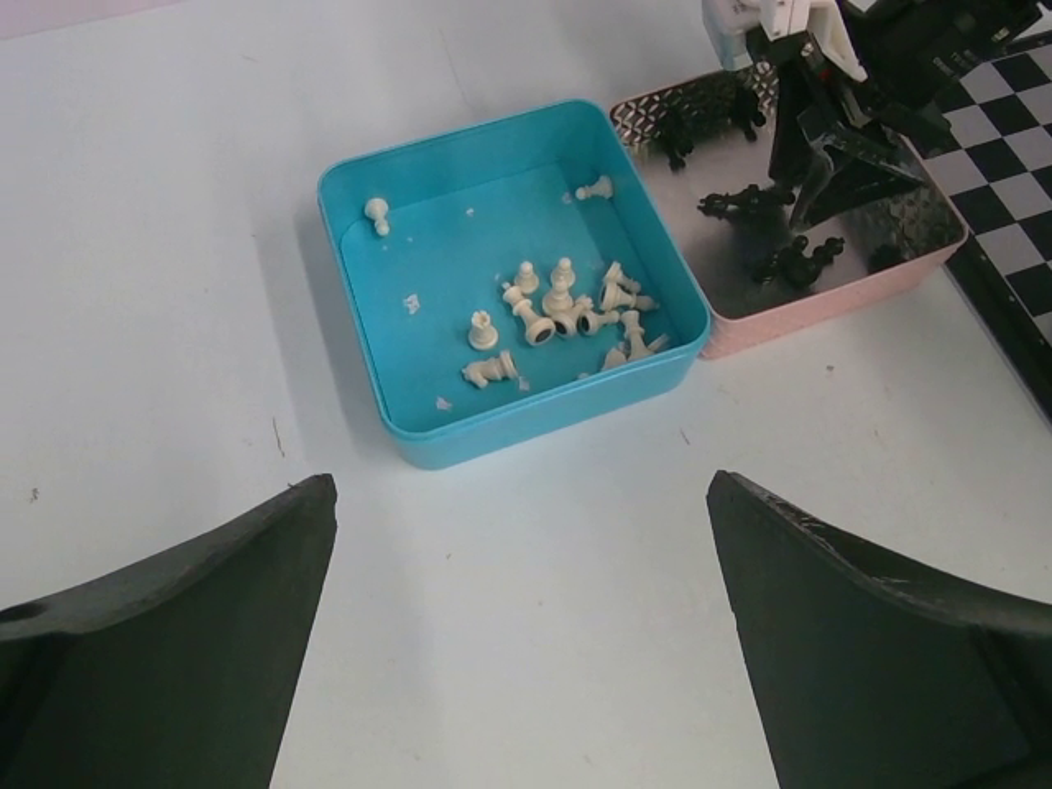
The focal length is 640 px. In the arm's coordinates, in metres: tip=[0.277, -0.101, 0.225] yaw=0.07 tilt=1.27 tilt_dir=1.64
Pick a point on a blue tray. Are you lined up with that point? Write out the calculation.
Blue tray: at (480, 196)
Spot straight below the gripper: (529, 581)
Offset right in the image ~ -0.033 m
Offset up in the image ~ 0.253 m
Image right, in the arm's axes = (cos(yaw), sin(yaw)) = (cos(0.07), sin(0.07)) = (0.998, 0.070)
Image up, in the arm's axes = (-sin(yaw), cos(yaw)) = (-0.070, 0.998)
Move = offset right * image right + offset up * image up = -0.033 * (0.998, 0.070) + 0.253 * (-0.070, 0.998) = (-0.051, 0.250) m
Goal = tip + move = (0.277, -0.101) + (-0.051, 0.250) = (0.226, 0.149) m
Length of the move = sqrt((-0.051)**2 + 0.250**2) = 0.255 m
Lined up (within 0.02 m)? 0.255 >= 0.02, so no
